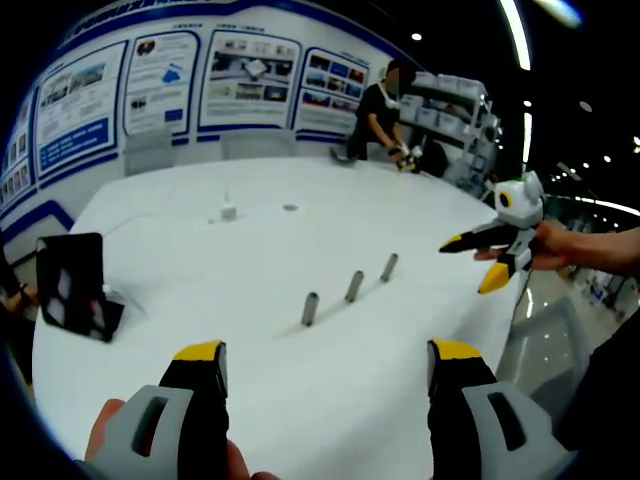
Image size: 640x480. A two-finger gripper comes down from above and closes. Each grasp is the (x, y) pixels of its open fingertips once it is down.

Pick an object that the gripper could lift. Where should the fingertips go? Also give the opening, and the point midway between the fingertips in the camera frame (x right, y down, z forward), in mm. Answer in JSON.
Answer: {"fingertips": [[217, 213], [240, 211]], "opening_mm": 55, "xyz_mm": [-209, -72, 433]}

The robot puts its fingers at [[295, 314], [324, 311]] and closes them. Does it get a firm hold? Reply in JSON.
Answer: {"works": true}

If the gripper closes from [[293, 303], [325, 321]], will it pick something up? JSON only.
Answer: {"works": true}

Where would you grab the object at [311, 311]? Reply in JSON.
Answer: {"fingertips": [[289, 320], [328, 302]]}

